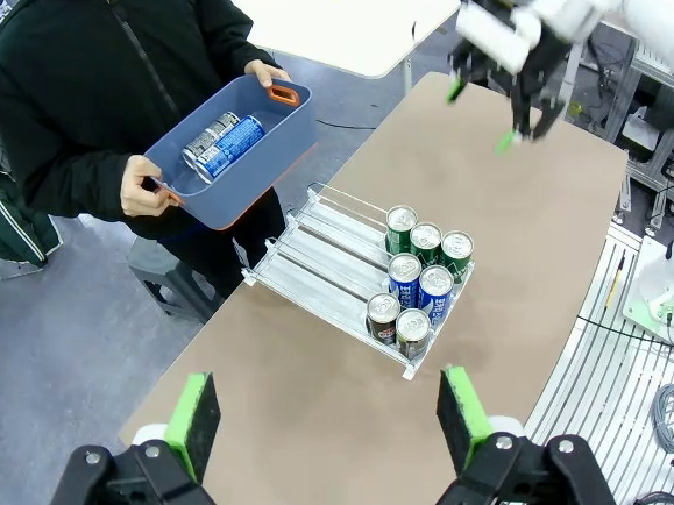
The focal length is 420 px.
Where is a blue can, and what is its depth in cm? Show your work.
Position in the image: (437, 282)
Edge pixels: (419, 295), (451, 296)
Size in pixels = √((451 - 419)² + (296 - 295)²) = 32 px
True size ≈ 4.9 cm
Distance = focal length · true size / size in pixels = 420 · 4.9 / 32 = 64.3 cm
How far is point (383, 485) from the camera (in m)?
0.600
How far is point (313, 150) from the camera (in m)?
2.276
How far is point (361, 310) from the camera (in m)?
0.761
